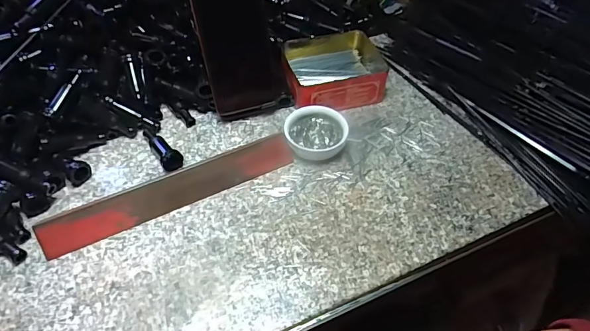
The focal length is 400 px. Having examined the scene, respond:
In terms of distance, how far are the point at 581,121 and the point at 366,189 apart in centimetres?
24.8

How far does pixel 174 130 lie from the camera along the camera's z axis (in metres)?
0.487

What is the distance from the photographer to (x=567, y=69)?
45.9 centimetres

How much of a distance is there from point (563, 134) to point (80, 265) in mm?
516

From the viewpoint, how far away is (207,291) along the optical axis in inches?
13.99

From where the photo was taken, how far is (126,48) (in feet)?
1.641

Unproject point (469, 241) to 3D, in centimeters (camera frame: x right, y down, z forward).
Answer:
(17.3, 7.5, 39.5)

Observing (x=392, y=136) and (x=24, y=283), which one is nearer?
(x=24, y=283)

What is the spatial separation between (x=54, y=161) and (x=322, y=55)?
36.0 cm

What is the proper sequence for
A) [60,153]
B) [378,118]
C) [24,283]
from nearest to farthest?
[24,283], [60,153], [378,118]

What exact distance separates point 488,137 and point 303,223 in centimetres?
25.1

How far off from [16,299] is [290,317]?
9.51 inches

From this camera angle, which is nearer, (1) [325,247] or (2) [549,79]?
(1) [325,247]

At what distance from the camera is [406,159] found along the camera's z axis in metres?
0.460

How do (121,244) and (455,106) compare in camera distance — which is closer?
(121,244)

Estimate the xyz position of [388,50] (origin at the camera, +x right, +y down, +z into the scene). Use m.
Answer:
(0.142, -0.175, 0.605)

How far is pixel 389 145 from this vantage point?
1.563ft

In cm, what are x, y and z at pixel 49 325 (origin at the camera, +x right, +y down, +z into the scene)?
(-20.6, 13.5, 33.4)

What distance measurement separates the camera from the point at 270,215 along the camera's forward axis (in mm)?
409

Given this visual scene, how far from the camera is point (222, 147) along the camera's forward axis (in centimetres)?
47.0

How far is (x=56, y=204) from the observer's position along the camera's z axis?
0.415 meters

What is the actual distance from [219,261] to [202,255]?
0.061ft

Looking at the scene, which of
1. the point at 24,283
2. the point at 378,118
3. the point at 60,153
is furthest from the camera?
the point at 378,118
